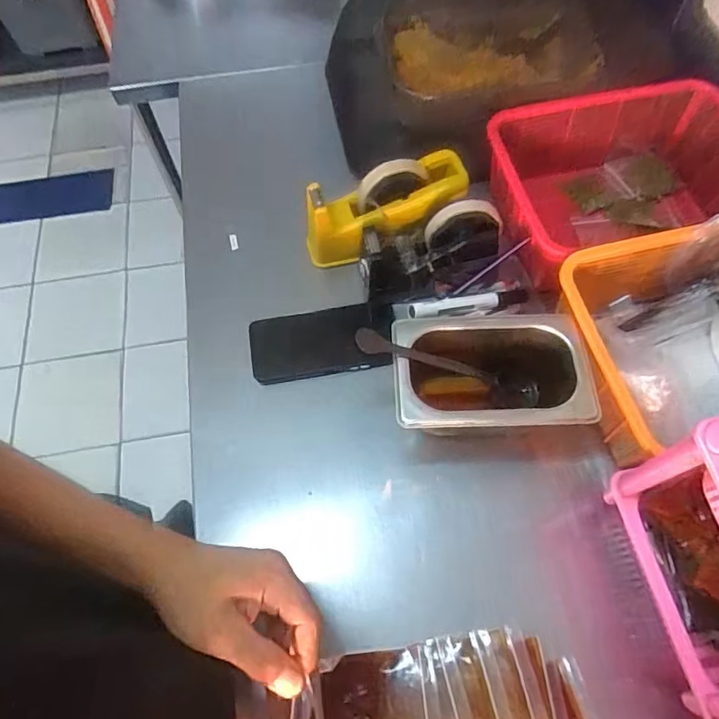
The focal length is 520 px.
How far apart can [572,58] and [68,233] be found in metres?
1.661

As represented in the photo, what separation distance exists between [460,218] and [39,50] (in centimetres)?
226.6

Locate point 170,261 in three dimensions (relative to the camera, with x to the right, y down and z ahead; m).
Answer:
(-0.600, -0.311, 1.660)

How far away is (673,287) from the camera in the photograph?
1.895 feet

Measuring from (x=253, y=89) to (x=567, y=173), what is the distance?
505 mm

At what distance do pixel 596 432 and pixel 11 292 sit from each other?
1.811 m

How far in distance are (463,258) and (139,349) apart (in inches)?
50.87

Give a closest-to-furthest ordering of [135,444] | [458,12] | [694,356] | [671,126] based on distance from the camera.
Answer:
1. [694,356]
2. [671,126]
3. [458,12]
4. [135,444]

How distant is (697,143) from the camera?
664mm

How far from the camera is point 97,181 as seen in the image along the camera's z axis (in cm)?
195.5

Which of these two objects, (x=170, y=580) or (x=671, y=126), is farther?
(x=671, y=126)

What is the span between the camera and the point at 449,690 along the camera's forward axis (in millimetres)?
433

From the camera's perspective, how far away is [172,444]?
146.5 centimetres

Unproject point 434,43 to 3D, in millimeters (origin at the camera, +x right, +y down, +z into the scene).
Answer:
(110, -464, 765)

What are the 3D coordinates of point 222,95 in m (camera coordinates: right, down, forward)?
(-0.225, -0.433, 0.855)

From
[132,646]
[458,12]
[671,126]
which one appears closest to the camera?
[132,646]

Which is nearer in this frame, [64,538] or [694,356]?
[64,538]

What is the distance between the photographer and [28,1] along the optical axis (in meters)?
1.879

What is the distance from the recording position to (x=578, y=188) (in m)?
0.718

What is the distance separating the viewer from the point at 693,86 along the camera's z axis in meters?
0.648

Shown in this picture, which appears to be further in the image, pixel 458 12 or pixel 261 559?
pixel 458 12

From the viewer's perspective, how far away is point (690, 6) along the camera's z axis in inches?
27.15

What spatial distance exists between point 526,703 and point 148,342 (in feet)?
4.764
